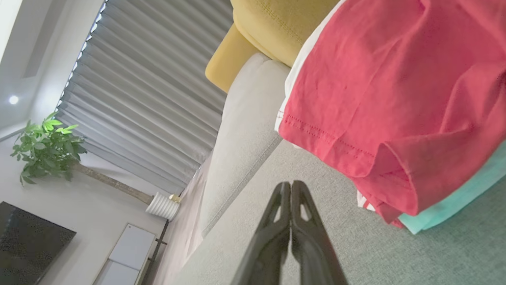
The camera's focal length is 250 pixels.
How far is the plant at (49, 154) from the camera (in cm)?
293.6
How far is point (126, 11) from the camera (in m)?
3.060
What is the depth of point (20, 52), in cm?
251.2
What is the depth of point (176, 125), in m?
3.758
